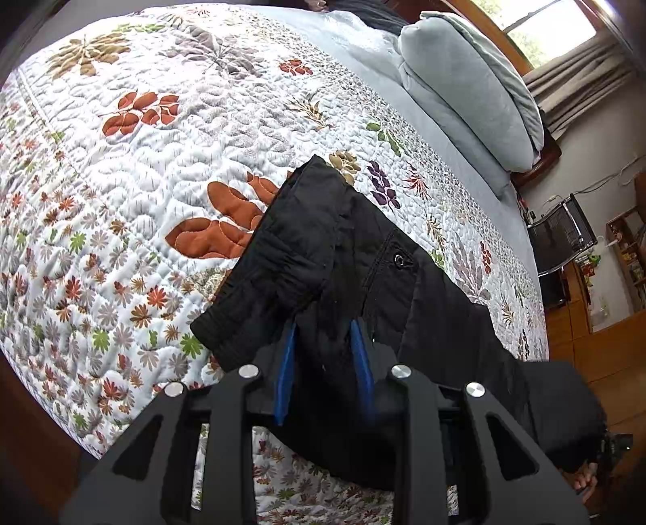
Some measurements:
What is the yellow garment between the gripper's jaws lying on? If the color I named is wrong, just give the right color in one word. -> Black
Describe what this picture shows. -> A gripper with blue-edged jaws reaches toward a black garment on a bed covered with a leaf-and-flower patterned quilt, with pillows and a window beyond.
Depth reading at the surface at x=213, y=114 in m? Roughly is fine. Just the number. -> 0.21
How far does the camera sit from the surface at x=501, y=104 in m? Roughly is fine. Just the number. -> 0.59
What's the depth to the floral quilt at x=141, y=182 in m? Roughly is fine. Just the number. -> 0.14
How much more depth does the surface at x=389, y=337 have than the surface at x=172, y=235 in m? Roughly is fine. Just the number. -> 0.03
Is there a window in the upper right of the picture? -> Yes, there is one.
